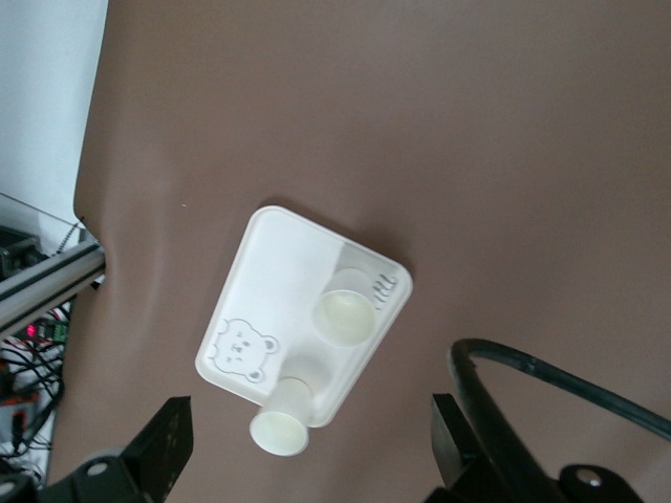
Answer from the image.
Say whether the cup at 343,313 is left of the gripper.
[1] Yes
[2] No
2
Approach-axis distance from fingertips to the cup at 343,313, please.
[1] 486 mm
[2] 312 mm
2
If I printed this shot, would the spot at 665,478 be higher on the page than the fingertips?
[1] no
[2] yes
1
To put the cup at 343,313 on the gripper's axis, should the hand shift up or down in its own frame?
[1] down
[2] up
1
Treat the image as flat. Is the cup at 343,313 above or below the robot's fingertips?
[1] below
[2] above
2
